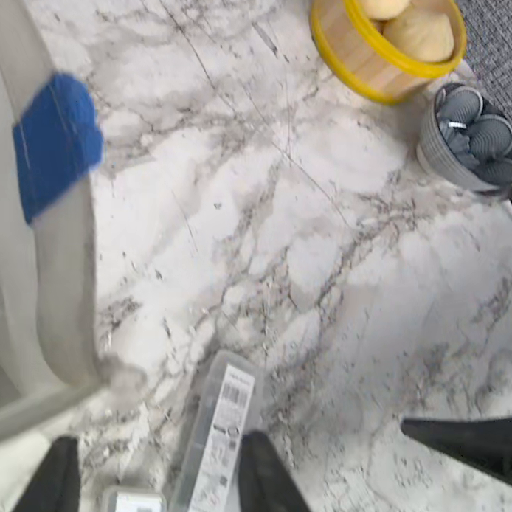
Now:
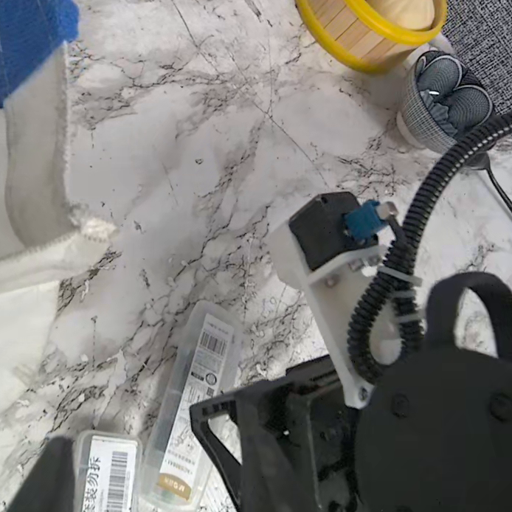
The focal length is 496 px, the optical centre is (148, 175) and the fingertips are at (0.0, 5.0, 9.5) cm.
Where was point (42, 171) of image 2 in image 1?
[72, 311]
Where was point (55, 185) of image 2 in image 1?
[88, 328]
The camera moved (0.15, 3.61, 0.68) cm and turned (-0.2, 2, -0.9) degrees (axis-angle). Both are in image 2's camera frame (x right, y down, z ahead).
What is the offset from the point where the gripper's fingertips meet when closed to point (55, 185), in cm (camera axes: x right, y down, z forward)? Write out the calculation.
Match in image 1: (88, 328)
Lens distortion: small
Corrected for the turn = (88, 328) rotated by (0.2, -2, 0.9) degrees = (68, 326)
Disparity in y = 326 - 185 = 141 px
Pixels from centre = 326 - 175 = 151 px
Depth = (focal length * move down - pixels from centre * move ahead) / disparity = (496 * 3.61 - 151 * 0.68) / 141 = (1790.56 - 102.68) / 141 = 1687.88 / 141 = 12.0 cm
Right of the camera = (x - centre x) * depth / focal length = (55 - 148) * 12.0 / 496 = -2.2 cm
Down from the camera = (y - centre y) * depth / focal length = (185 - 175) * 12.0 / 496 = 0.2 cm
From the fingertips = (right, down, depth) - fingertips = (-2.2, 0.2, 12.0) - (0.0, 5.0, 9.5) = (-2.2, -4.8, 2.5) cm
Between the fingers? no
